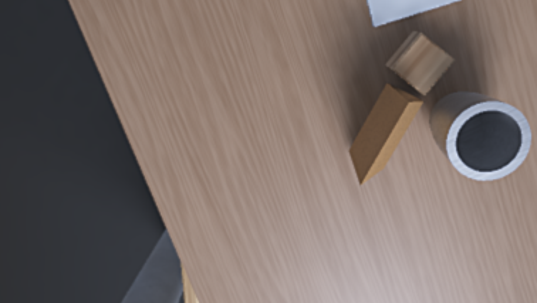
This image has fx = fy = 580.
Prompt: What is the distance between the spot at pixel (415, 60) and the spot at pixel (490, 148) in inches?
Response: ~3 inches

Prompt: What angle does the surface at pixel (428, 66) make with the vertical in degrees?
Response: ~90°

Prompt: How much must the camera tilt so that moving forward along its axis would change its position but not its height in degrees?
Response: ~76°

